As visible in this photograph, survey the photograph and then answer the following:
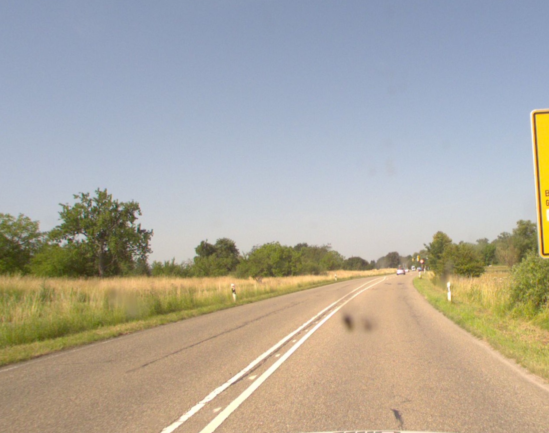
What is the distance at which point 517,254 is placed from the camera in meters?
9.26

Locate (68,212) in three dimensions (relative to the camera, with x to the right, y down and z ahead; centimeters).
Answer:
(-1945, 1, 4732)

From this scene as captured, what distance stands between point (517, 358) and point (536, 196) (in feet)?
13.2

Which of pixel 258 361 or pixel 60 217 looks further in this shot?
pixel 60 217

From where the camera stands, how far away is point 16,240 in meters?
49.2

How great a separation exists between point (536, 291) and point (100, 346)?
1158cm

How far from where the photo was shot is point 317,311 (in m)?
15.9

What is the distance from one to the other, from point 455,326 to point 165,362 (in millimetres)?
7535

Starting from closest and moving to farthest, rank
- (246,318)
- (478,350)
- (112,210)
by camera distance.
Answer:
(478,350)
(246,318)
(112,210)

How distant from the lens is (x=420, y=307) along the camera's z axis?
1694cm

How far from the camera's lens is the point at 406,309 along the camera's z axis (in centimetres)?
1635

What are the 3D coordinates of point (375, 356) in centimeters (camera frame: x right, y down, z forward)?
(182, 250, 731)

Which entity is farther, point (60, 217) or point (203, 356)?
point (60, 217)

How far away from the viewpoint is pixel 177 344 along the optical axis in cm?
958

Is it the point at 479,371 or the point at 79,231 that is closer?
the point at 479,371

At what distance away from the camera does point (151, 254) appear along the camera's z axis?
154ft

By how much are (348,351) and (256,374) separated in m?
2.33

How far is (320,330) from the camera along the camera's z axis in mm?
10765

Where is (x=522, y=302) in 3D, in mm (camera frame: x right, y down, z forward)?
(7936, 2663, 12313)

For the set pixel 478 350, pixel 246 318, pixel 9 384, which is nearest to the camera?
pixel 9 384

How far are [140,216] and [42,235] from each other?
37.0 feet

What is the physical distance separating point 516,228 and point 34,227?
51289mm

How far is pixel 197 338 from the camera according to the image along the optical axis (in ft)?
33.9
